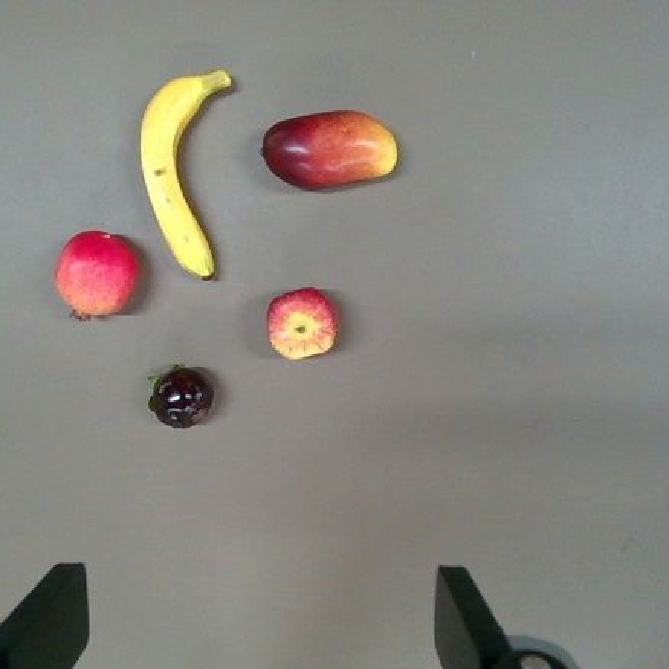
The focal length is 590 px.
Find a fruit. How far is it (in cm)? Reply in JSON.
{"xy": [315, 151], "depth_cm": 51.9}
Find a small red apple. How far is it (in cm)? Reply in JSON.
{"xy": [301, 316], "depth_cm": 54.0}
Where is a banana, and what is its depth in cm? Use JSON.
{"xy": [176, 103], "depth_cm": 53.6}
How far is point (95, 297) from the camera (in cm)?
54.5
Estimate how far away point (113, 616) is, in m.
0.681
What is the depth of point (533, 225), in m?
0.576
